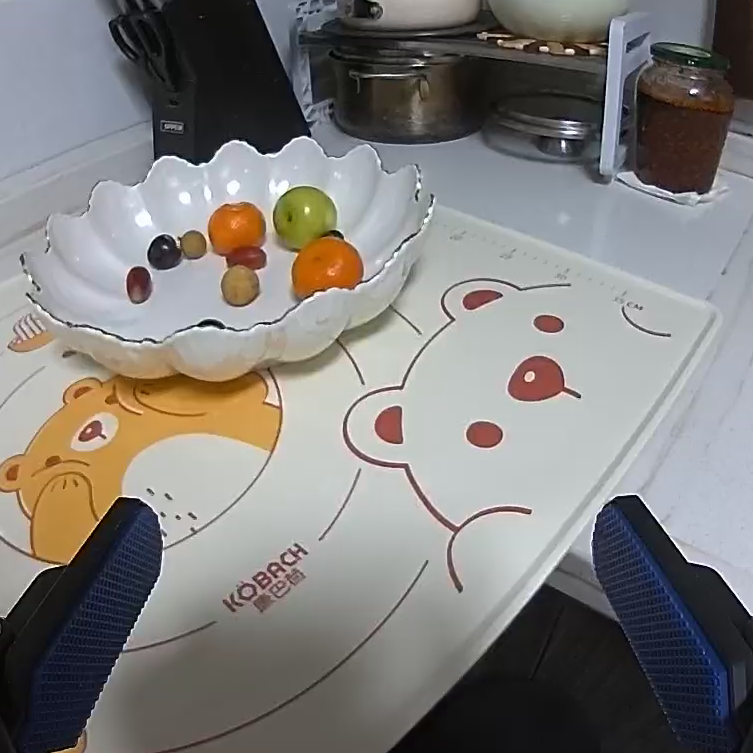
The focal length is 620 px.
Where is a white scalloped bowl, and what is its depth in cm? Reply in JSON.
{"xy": [108, 255], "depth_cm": 45.2}
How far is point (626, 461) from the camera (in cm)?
29.2
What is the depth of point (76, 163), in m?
0.597
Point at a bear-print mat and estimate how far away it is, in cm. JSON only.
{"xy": [468, 345], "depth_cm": 38.3}
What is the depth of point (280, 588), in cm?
25.0
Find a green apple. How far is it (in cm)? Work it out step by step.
Pixel: (305, 215)
Edge pixels: (275, 230), (330, 199)
Span in pixels = √((330 - 275)² + (230 - 199)²) = 63 px
True span ≈ 4.8 cm
Depth = focal length · true span / span in pixels = 620 · 4.8 / 63 = 47.2 cm
